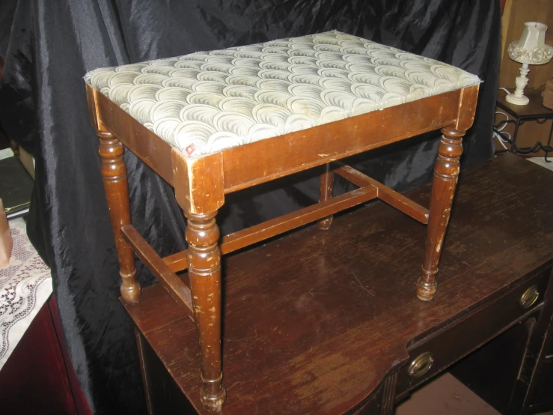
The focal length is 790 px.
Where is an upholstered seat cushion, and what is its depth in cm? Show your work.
Pixel: (270, 88)
Endpoints: (96, 88), (477, 76)
Span in the image = √((477 - 96)² + (88 - 76)²) = 381 px
Actual span ≈ 63.1 cm
Depth = focal length × actual span / span in the image = 790 × 63.1 / 381 = 130.8 cm
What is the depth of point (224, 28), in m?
1.656
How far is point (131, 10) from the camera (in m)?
1.512
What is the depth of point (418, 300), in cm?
161.2
